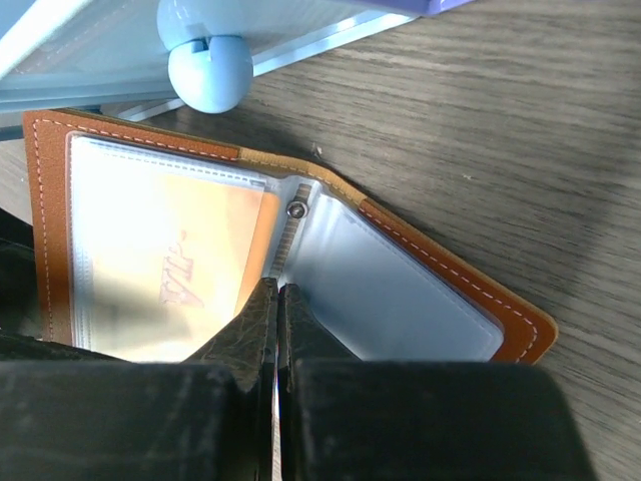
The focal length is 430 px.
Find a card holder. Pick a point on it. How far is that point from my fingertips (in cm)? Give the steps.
Where the fingertips would meet: pixel (278, 291), depth ≈ 14.9 cm
Card holder: pixel (177, 215), depth ≈ 13.0 cm
Ahead = object depth − fingertip depth = 13.0 − 14.9 = -1.9 cm
Right of the fingertips ≈ -3.0 cm
Down from the fingertips ≈ -2.5 cm
Total distance = √(ahead² + right² + down²) = √((-1.9)² + (-3.0)² + (-2.5)²) = 4.3 cm
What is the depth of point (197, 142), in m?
0.124
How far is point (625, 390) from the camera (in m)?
0.095
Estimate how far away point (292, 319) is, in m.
0.104
